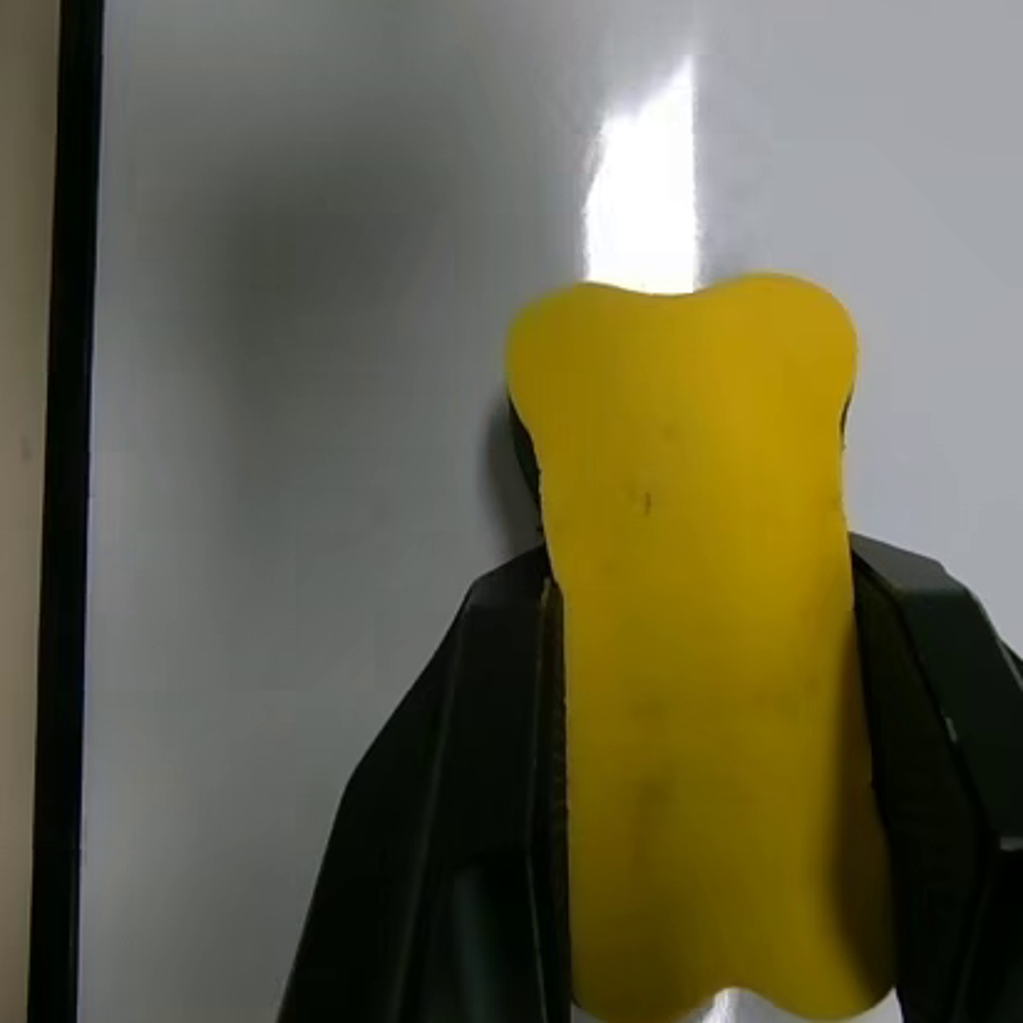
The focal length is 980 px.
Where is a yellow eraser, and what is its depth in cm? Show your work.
Position in the image: (689, 644)
Edges: (677, 295), (724, 989)
Span in the image = √((724 - 677)² + (989 - 295)²) = 696 px
True span ≈ 6.1 cm
Depth = focal length × true span / span in the image = 980 × 6.1 / 696 = 8.6 cm
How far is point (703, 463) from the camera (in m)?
0.090
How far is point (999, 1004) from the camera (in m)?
0.066
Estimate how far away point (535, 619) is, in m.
0.082
